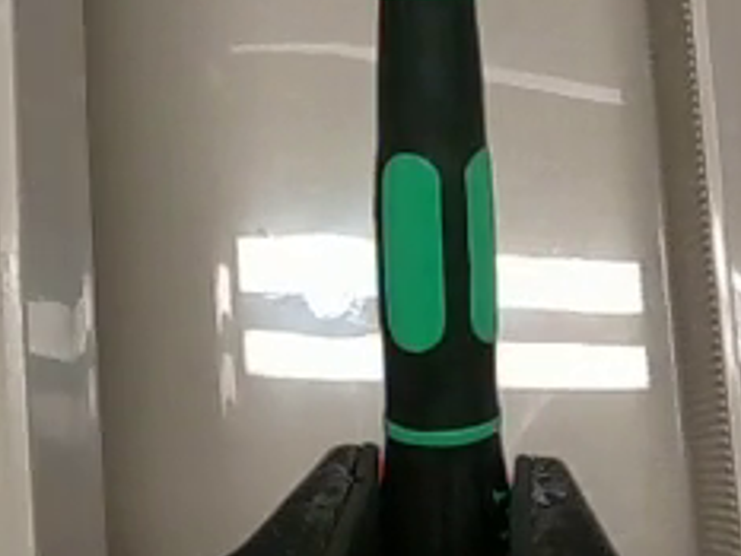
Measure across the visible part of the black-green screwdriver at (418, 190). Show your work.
Physical size ~ 1.2 cm
Edges: (376, 190), (491, 190)
Size in the image = 491 - 376 = 115 px
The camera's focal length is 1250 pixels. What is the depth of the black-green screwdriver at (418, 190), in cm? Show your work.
Depth = focal length * physical size / size in the image = 1250 * 1.2 / 115 = 13.0 cm
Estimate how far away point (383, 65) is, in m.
0.129
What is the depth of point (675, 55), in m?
0.268
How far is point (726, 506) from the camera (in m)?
0.268
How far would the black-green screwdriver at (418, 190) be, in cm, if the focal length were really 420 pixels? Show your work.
Depth = focal length * physical size / size in the image = 420 * 1.2 / 115 = 4.4 cm
